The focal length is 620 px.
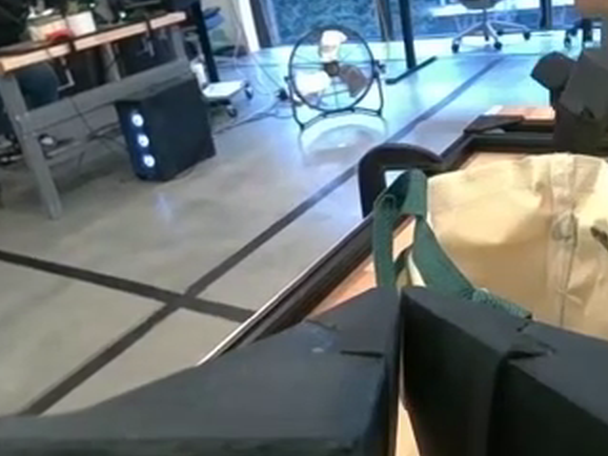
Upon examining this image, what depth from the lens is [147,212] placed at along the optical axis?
3.37 meters

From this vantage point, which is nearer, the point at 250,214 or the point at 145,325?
the point at 145,325

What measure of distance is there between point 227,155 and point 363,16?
1955 mm

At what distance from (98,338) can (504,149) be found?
6.208ft

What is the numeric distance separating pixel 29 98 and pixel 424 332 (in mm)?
4097

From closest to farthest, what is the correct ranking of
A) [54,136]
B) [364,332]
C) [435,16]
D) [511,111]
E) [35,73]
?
[364,332] → [511,111] → [35,73] → [54,136] → [435,16]

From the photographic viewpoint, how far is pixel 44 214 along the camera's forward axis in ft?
12.08

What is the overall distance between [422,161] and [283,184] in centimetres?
269.7

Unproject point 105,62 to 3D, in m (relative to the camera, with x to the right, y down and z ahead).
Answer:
(-1.212, -1.021, 3.836)

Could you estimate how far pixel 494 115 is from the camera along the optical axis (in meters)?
0.81

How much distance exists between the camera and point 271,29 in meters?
5.70

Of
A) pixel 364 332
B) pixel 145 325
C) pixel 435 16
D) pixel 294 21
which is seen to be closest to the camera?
pixel 364 332

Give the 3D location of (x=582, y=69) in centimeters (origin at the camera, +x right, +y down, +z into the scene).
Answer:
(18.6, -10.6, 39.8)

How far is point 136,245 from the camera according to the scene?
3013 mm

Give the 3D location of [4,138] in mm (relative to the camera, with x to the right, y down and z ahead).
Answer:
(-1865, -563, 3949)

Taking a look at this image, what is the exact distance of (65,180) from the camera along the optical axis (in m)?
4.21

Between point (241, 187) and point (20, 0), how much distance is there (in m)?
1.65

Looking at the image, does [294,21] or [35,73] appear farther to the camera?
[294,21]

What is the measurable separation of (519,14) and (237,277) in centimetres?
306.6

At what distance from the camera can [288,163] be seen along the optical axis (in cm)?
367.8

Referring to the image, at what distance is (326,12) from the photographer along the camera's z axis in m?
5.29

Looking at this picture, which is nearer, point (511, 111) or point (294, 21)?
point (511, 111)

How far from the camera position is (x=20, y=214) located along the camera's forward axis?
376.2 centimetres
